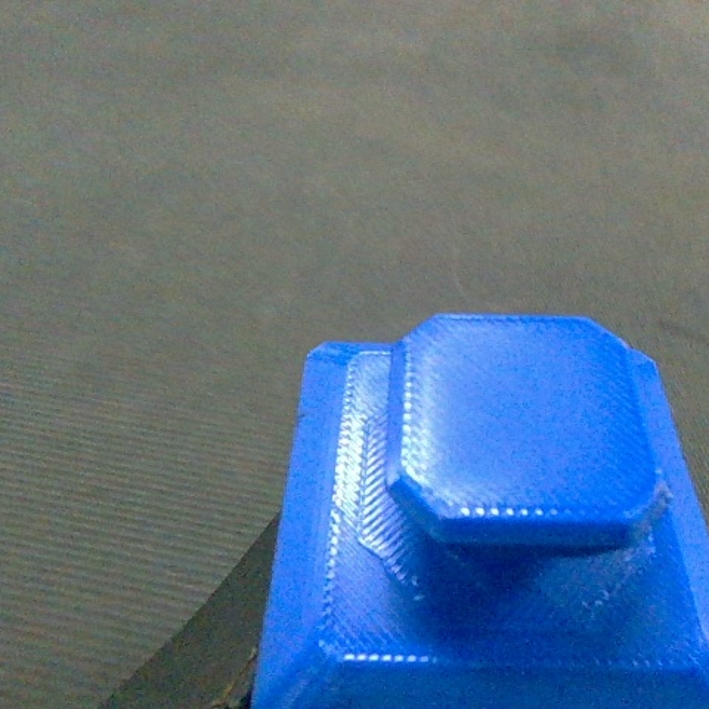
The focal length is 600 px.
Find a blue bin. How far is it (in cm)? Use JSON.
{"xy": [436, 567], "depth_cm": 5.8}
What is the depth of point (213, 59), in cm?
39.8
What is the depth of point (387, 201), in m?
0.285
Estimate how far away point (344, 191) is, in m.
0.290
